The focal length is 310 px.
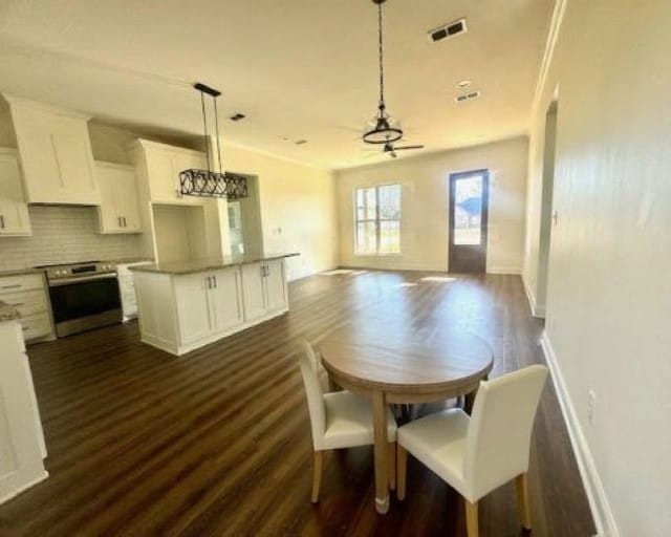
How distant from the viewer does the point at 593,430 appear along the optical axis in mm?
1522

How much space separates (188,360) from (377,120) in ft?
10.1

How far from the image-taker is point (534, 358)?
2898mm

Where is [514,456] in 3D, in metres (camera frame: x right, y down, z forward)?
(0.71, 0.75, 1.22)

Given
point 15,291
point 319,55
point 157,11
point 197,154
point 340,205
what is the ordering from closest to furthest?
point 157,11 → point 319,55 → point 15,291 → point 197,154 → point 340,205

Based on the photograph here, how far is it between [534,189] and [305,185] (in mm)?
5204

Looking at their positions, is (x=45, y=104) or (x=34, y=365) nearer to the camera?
(x=34, y=365)

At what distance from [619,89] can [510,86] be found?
3312 mm

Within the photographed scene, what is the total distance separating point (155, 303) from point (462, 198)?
6.84m

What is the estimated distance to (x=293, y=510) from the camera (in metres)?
1.47

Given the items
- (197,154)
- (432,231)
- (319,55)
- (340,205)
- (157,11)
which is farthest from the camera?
(340,205)

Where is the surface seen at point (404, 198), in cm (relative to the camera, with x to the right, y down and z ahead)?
(185, -188, 826)

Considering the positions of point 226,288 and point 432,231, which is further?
point 432,231

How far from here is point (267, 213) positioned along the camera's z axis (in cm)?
691

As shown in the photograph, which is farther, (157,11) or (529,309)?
(529,309)

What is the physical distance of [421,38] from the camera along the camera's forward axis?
2.85m

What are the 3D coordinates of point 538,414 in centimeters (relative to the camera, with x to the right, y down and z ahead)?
(140, 101, 212)

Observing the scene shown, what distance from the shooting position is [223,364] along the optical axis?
309 cm

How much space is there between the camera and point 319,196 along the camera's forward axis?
28.3 ft

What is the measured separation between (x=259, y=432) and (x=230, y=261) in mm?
2353

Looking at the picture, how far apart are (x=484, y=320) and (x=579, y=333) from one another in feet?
7.22

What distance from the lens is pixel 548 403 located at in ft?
7.37

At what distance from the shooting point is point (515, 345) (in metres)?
3.18
